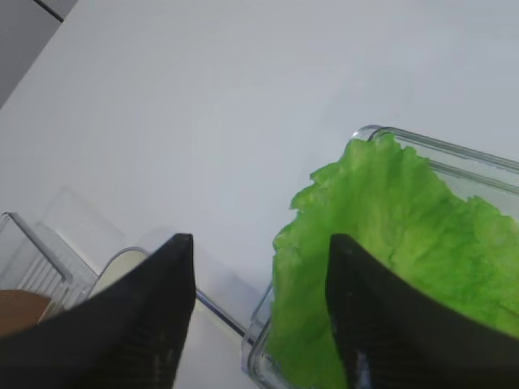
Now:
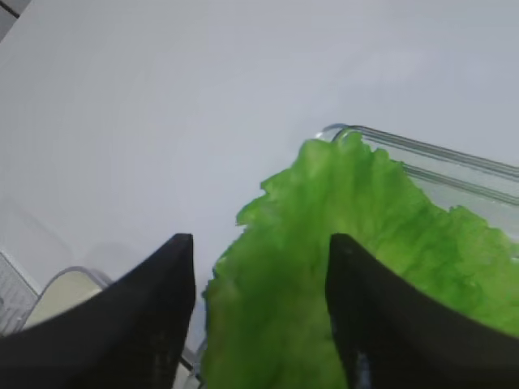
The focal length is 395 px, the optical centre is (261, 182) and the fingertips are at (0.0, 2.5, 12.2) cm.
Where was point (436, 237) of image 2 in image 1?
[455, 222]
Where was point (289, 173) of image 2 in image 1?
[338, 167]
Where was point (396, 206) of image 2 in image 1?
[421, 195]
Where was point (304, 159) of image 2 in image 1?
[349, 155]
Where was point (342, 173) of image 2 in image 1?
[378, 167]
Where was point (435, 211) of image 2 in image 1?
[454, 200]
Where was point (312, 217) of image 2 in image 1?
[353, 202]
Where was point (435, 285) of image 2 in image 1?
[452, 263]
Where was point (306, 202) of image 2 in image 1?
[349, 190]
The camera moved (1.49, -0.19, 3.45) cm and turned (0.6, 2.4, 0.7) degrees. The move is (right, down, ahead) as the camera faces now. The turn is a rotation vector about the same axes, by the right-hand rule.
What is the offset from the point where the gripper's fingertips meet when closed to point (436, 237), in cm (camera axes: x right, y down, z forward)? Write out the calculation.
Match in image 1: (455, 222)
Lens distortion: small
With the camera's turn undone = (455, 222) rotated by (-0.6, -2.4, -0.7) degrees = (436, 223)
Shift in y = 223 - 237 = -14 px
Pixels from centre = 223 - 182 = 41 px
Depth = (focal length · move down - pixels from centre · move ahead) / shift = (395 · (-0.19) - 41 · 3.45) / (-14) = (-75.05 - 141.45) / (-14) = -216.5 / (-14) = 15.5 cm
Right of the camera = (x - centre x) · depth / focal length = (436 - 261) · 15.5 / 395 = 6.9 cm
Down from the camera = (y - centre y) · depth / focal length = (237 - 182) · 15.5 / 395 = 2.2 cm
Offset = (right, down, depth) - fingertips = (6.9, 2.2, 15.5) - (0.0, 2.5, 12.2) = (6.9, -0.3, 3.3) cm
If I closed now, would that point be between the fingertips? no
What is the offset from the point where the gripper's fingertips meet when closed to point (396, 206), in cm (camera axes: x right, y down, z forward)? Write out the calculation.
Match in image 1: (421, 195)
Lens distortion: small
With the camera's turn undone = (421, 195) rotated by (-0.6, -2.4, -0.7) degrees = (402, 197)
Shift in y = 197 - 206 = -9 px, too small to triangulate
Estimated depth ≈ 16.0 cm
Right of the camera = (x - centre x) · depth / focal length = (396 - 261) · 16.0 / 395 = 5.5 cm
Down from the camera = (y - centre y) · depth / focal length = (206 - 182) · 16.0 / 395 = 1.0 cm
Offset = (right, down, depth) - fingertips = (5.5, 1.0, 16.0) - (0.0, 2.5, 12.2) = (5.5, -1.5, 3.8) cm
If I closed now, would that point be between the fingertips? no
